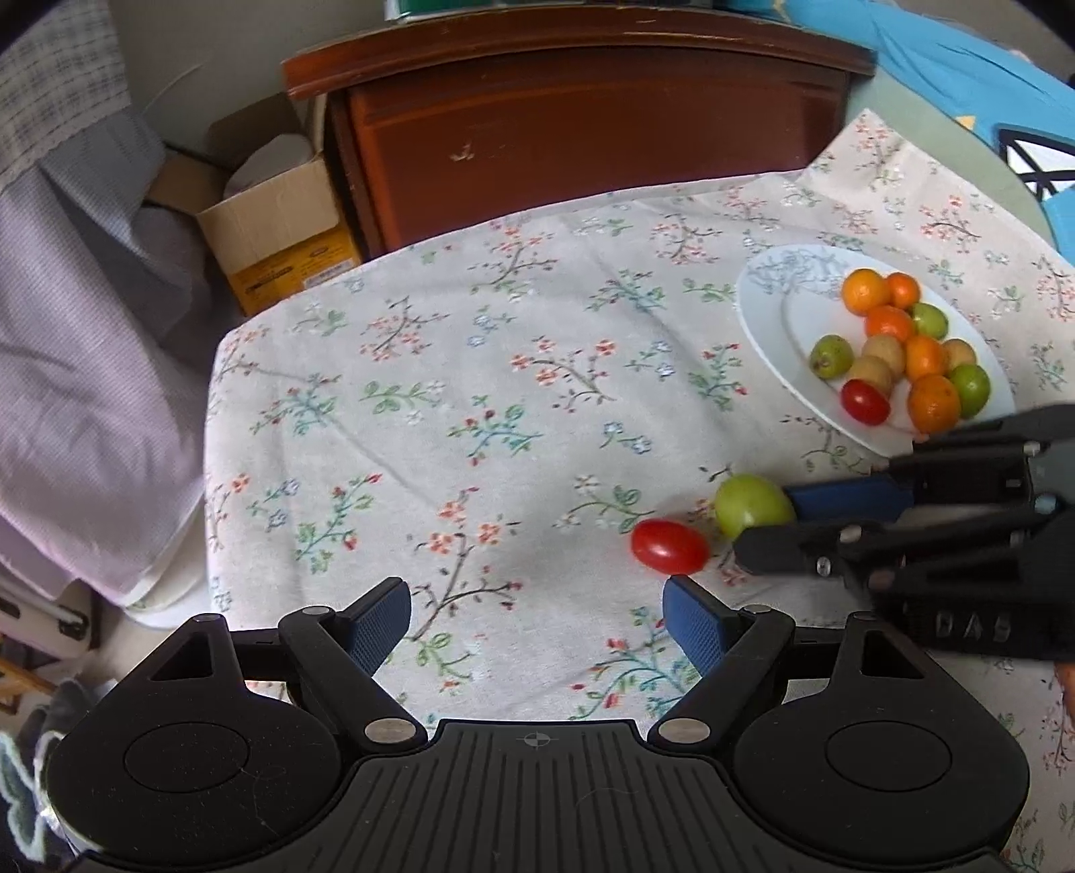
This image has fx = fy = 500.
### How much jaw opening does the red cherry tomato at pixel column 670, row 546 require? Use a full sentence.
The red cherry tomato at pixel column 670, row 546 has a width of 2.1 cm.

### Tell me: the cardboard box at pixel column 283, row 222 or the dark wooden cabinet at pixel column 578, row 128, which is nearer the camera? Use a full sentence.
For the cardboard box at pixel column 283, row 222 versus the dark wooden cabinet at pixel column 578, row 128, closer to the camera is the dark wooden cabinet.

### What's the range from the camera to the red cherry tomato at pixel column 670, row 546? Use a full sentence.
The distance from the camera to the red cherry tomato at pixel column 670, row 546 comes out to 18.0 cm.

### How far do you reckon the cardboard box at pixel column 283, row 222 is from the red cherry tomato at pixel column 670, row 546? Use a full sentence.
The actual distance between the cardboard box at pixel column 283, row 222 and the red cherry tomato at pixel column 670, row 546 is close to 41.3 cm.

